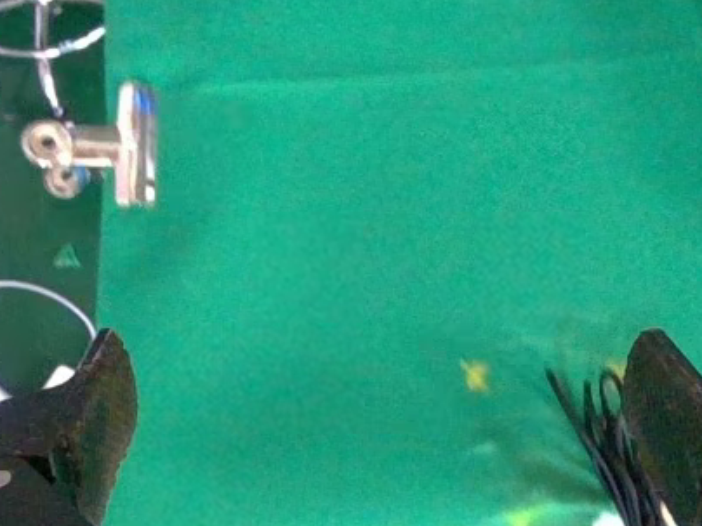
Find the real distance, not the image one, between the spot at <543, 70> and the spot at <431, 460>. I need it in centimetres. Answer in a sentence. The segment joining the spot at <543, 70> and the spot at <431, 460> has a length of 22.3 centimetres.
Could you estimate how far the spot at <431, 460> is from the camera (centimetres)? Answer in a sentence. The distance between the lens and the spot at <431, 460> is 32.8 centimetres.
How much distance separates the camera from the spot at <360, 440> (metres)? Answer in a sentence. The z-distance from the camera to the spot at <360, 440> is 0.330 metres.
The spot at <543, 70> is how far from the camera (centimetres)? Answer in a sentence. The spot at <543, 70> is at a depth of 42.0 centimetres.
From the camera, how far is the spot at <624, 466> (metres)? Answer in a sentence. From the lens, the spot at <624, 466> is about 0.329 metres away.
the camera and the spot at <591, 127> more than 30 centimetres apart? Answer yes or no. yes
